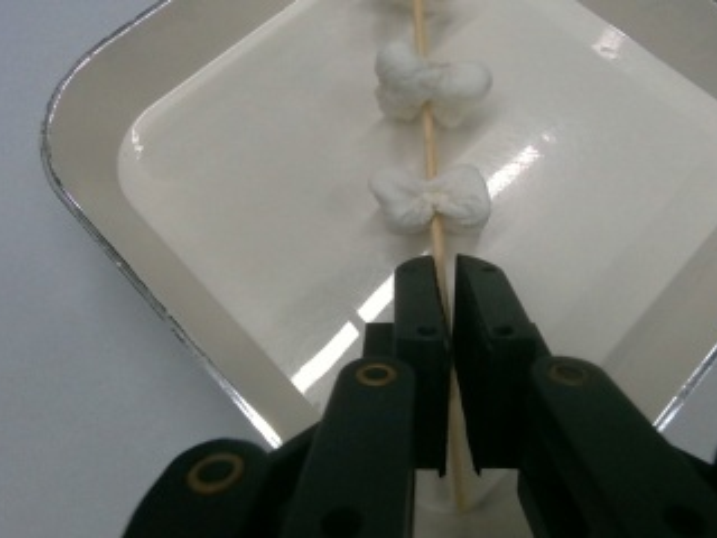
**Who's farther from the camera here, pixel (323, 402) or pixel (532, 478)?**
pixel (323, 402)

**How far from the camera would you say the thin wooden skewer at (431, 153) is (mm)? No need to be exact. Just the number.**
126

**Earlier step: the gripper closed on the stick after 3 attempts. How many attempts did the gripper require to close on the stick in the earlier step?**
3 attempts

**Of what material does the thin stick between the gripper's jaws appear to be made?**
The thin stick appears to be made of wood.

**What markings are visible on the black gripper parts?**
The black gripper parts bear round, gold-coloured rings.

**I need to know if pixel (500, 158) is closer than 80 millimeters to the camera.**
No.

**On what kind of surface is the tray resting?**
A plain, pale grey surface

